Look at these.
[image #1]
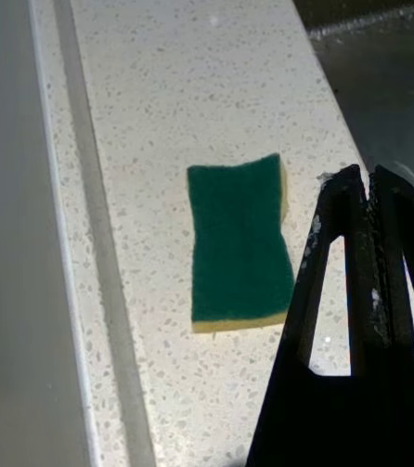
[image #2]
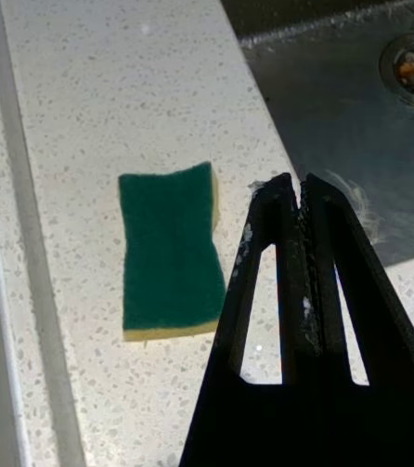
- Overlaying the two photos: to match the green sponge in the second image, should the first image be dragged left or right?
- Left
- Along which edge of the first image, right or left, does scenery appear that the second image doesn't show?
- Left
